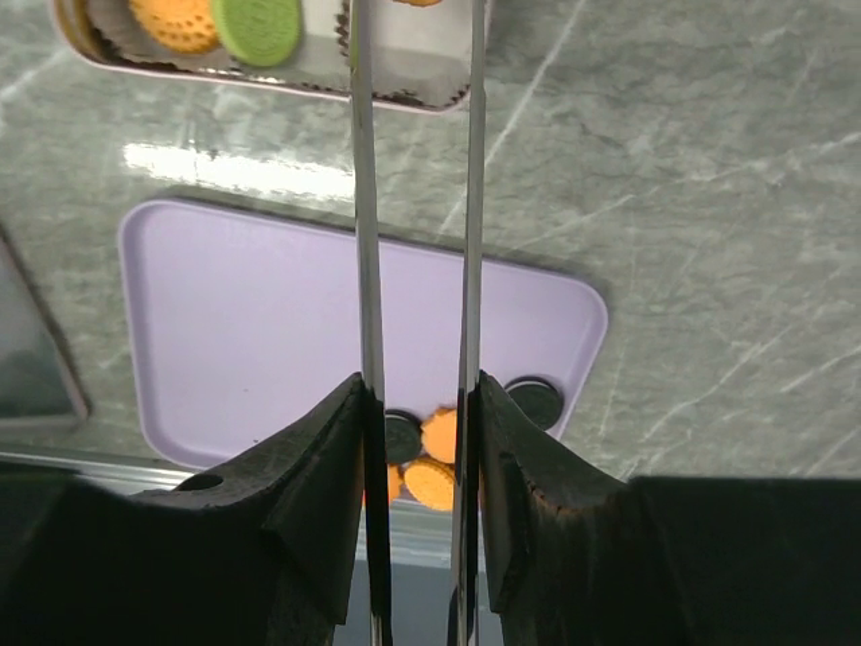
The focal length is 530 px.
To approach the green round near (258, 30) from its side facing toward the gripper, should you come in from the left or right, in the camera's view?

Right.

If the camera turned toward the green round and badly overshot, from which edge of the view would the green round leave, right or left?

Right.

